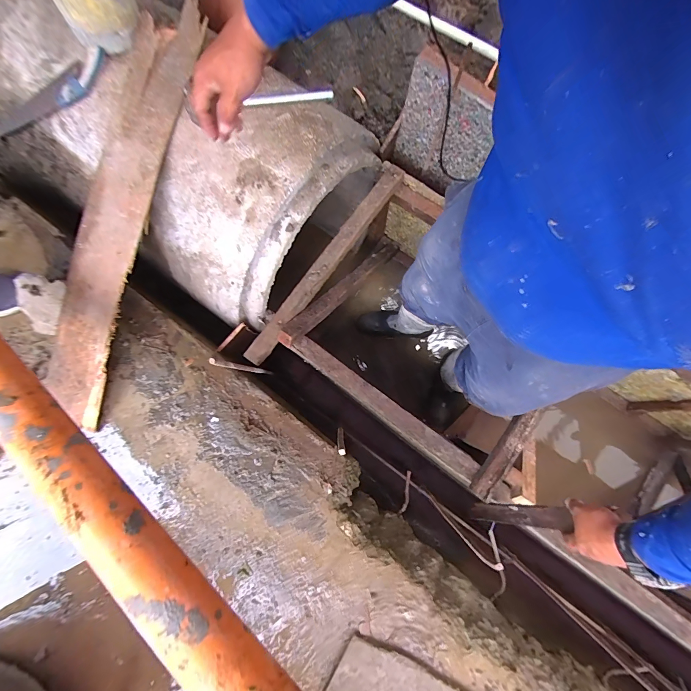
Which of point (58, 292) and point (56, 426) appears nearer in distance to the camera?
point (56, 426)

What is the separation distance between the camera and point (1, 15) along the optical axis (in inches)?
30.66

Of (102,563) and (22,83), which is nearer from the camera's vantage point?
(102,563)

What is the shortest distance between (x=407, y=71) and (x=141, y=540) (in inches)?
63.49

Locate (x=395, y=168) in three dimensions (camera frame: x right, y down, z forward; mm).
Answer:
(147, -523, 998)

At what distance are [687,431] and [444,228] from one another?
4.009 ft

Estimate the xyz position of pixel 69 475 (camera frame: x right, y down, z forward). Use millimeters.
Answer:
(-368, 173, 450)

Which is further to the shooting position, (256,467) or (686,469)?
(686,469)

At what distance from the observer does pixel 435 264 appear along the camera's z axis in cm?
69.3

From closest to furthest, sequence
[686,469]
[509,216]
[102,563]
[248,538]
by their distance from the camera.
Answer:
[509,216], [102,563], [248,538], [686,469]

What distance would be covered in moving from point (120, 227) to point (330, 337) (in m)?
0.774

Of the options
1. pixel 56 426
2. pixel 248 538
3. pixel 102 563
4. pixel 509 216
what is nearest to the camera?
pixel 509 216

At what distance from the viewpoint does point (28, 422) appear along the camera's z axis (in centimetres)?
47.6

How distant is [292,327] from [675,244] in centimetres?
78.0

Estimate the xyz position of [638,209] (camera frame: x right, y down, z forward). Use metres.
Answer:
(0.160, -0.074, 0.184)

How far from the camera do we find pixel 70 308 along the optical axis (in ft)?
2.520

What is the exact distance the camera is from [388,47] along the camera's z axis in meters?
1.242

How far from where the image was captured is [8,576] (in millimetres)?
733

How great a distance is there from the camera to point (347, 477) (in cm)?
81.9

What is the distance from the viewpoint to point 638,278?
0.665 feet

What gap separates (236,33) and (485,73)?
1.010 m

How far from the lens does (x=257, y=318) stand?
0.958 m

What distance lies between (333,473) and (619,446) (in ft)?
4.351
